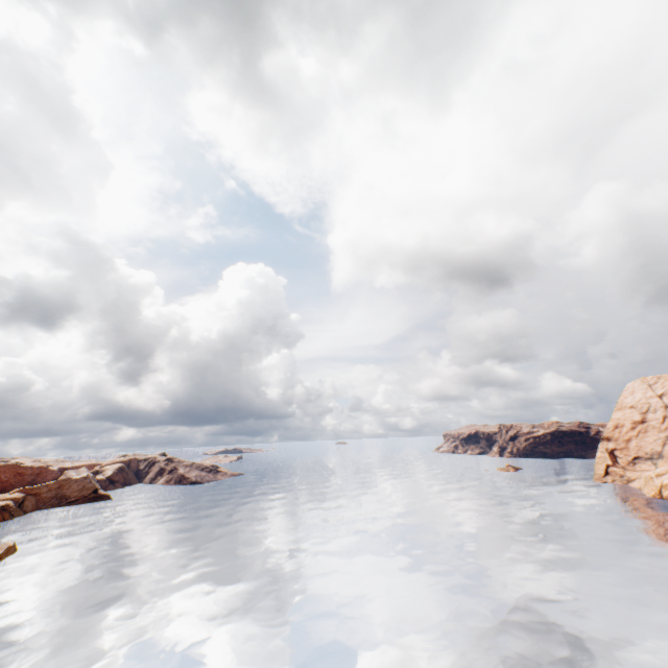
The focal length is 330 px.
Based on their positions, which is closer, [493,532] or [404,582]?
[404,582]

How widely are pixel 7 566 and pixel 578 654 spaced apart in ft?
232

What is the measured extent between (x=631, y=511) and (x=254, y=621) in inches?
2692

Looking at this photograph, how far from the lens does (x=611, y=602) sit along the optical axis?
31.7 metres

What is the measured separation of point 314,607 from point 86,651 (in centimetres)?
1966

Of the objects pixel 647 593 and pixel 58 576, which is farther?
pixel 58 576

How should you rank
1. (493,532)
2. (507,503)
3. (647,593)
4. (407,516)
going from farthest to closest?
(507,503), (407,516), (493,532), (647,593)

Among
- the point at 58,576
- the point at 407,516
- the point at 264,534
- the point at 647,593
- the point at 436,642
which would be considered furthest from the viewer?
the point at 407,516

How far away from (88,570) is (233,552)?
1906 cm

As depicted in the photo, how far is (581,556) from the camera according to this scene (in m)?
42.4

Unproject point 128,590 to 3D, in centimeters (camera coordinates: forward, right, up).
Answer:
(3916, -2404, -3004)

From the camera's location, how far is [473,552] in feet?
149

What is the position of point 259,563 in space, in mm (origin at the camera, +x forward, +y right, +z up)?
(45344, -10131, -31103)

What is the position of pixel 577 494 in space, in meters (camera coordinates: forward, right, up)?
(76.44, 55.78, -36.67)

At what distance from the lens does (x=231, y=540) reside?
5566 centimetres

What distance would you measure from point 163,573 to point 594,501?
264ft

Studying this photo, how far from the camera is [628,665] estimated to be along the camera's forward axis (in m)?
23.7

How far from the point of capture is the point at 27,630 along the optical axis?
31688 millimetres

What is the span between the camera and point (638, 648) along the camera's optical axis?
83.1ft

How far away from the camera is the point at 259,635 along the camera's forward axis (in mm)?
29312

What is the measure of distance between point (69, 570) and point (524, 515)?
73.6 meters

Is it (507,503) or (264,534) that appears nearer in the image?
(264,534)

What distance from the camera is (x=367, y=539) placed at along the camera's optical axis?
2083 inches
